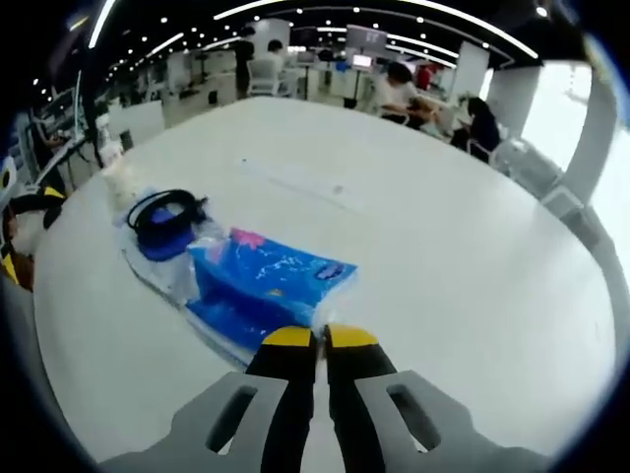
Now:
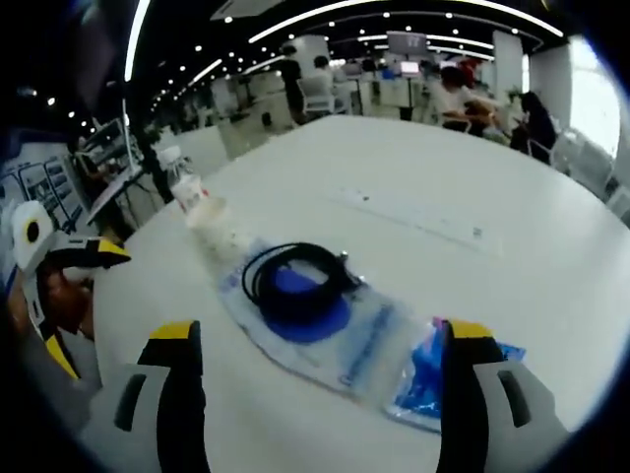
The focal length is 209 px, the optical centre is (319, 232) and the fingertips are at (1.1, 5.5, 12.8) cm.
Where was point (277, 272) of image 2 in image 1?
[155, 211]
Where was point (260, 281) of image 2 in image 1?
[140, 216]
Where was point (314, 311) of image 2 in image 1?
[167, 237]
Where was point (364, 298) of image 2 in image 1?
[206, 228]
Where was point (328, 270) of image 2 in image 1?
[185, 207]
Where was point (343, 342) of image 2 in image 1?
[180, 260]
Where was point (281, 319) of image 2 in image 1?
[147, 244]
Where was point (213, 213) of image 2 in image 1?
[121, 168]
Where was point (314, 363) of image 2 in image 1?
[159, 275]
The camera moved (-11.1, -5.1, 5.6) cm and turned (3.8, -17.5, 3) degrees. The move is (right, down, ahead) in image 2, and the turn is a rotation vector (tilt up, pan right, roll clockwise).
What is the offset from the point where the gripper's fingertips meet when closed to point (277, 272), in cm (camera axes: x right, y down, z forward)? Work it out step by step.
Match in image 1: (155, 211)
Lens distortion: too large to triangulate
Depth by eye ≈ 24.6 cm
Right of the camera ≈ -5.1 cm
Down from the camera ≈ 4.8 cm
From the fingertips = (right, down, depth) - fingertips = (-5.1, 4.8, 24.6) - (1.1, 5.5, 12.8) = (-6.2, -0.7, 11.8) cm
Between the fingers? no
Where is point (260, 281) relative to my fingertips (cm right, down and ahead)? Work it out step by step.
Match in image 1: (140, 216)
Lens distortion: too large to triangulate
Depth by eye ≈ 23.2 cm
Right of the camera ≈ -6.9 cm
Down from the camera ≈ 5.7 cm
From the fingertips = (right, down, depth) - fingertips = (-6.9, 5.7, 23.2) - (1.1, 5.5, 12.8) = (-8.0, 0.2, 10.4) cm
Between the fingers? no
